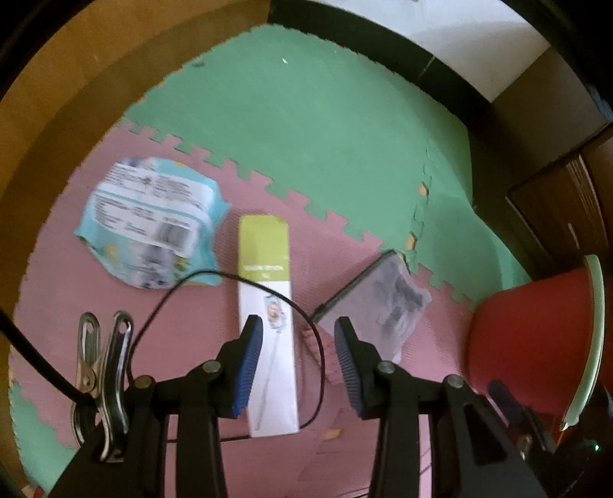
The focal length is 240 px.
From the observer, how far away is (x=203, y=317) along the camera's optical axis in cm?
24.6

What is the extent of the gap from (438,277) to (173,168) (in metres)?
0.40

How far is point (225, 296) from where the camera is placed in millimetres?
256

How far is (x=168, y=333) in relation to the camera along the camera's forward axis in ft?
0.77

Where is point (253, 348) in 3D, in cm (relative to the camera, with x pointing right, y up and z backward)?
(-2.0, -4.0, -10.2)

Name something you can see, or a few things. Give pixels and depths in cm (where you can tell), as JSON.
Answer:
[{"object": "light-blue crumpled packet", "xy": [153, 222], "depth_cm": 20.8}, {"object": "clear zip bag", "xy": [387, 302]}, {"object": "thin black cable", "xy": [231, 276]}]

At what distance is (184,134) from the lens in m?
0.29

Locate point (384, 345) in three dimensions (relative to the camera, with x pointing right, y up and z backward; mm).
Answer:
(101, -97, -248)

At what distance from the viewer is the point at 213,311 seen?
0.25 m

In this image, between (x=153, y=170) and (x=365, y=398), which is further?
(x=153, y=170)

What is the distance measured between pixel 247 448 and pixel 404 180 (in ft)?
1.52

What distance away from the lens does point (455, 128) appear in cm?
45.8

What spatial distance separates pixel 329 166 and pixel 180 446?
1.151 ft

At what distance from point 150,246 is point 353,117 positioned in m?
0.39

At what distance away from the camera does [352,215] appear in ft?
1.03

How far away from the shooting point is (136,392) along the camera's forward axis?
2.37 inches

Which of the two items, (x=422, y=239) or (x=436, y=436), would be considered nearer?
(x=436, y=436)
